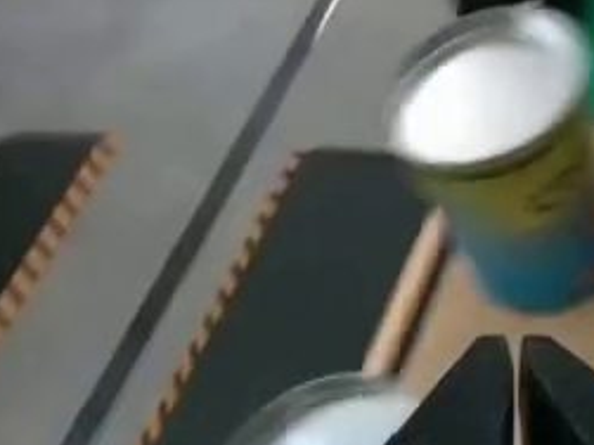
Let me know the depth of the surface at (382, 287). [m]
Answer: 1.399 meters
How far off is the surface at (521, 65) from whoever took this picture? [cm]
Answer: 23.5 centimeters
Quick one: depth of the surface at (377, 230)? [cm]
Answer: 148.5 centimeters
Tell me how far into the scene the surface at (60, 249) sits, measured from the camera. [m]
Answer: 1.976 meters
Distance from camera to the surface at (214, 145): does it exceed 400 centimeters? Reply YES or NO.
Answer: NO
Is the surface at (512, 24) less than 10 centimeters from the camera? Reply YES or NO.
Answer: NO
